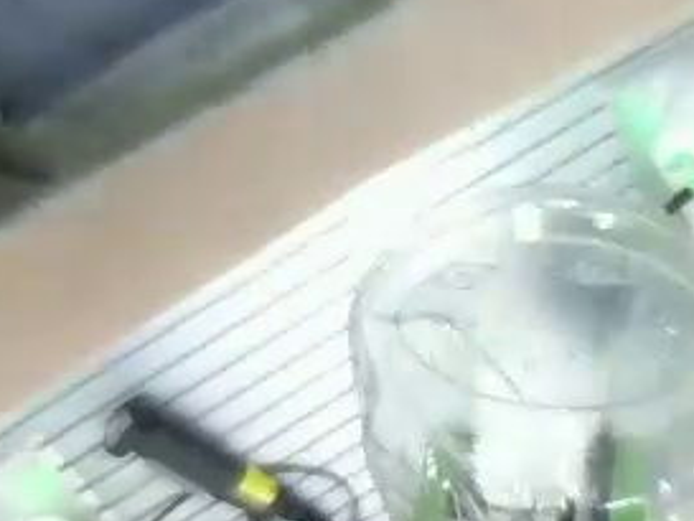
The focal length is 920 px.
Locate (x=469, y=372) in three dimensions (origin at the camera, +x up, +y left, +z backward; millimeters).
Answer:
(-14, -16, -117)

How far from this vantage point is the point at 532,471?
10.9cm

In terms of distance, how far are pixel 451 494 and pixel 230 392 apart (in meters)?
0.714

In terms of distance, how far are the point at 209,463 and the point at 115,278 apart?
0.893ft

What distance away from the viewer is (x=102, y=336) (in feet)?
1.937

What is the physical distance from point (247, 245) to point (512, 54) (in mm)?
212

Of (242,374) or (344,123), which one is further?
(242,374)

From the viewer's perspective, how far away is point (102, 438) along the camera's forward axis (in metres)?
0.781

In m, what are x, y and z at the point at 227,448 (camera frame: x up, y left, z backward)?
(-0.170, 0.111, -0.826)

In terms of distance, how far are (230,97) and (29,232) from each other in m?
0.168

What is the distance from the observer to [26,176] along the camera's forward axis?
51.2cm

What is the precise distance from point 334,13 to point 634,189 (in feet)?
1.409

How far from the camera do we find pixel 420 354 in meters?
0.120

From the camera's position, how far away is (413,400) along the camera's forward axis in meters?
0.117

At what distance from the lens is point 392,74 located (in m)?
0.573

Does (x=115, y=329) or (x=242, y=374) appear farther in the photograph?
(x=242, y=374)

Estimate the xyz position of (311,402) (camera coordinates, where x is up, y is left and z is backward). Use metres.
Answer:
(-0.129, 0.034, -0.835)

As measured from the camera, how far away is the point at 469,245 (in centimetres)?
12.6

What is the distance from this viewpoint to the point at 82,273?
56.9 cm

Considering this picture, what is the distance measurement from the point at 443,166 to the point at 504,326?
66.8 cm
